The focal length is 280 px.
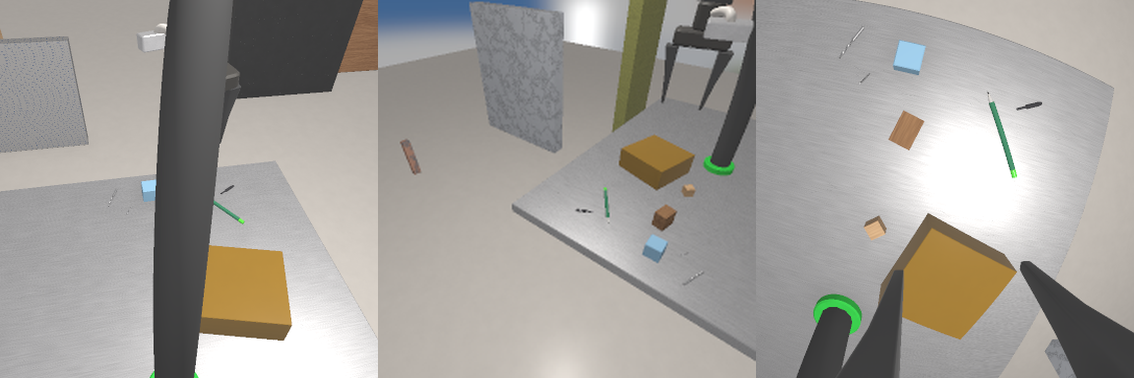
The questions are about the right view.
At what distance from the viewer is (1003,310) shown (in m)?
0.508

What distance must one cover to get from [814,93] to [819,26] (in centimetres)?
10.9

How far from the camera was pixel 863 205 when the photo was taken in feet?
1.383

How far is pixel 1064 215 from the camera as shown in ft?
1.562

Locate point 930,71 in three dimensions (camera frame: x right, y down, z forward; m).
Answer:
(-0.018, -0.174, 0.388)

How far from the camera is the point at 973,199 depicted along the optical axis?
17.48 inches

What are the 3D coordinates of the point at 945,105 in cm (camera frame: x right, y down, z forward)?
(0.2, -12.3, 40.4)

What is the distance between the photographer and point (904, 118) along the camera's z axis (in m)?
0.359

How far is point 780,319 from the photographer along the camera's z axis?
45.4cm

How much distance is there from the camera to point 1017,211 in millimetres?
460

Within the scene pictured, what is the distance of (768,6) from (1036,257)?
2.104 feet

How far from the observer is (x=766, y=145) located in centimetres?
37.7

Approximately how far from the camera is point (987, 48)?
0.391 metres

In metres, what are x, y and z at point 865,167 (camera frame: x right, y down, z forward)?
(-0.120, -0.032, 0.408)
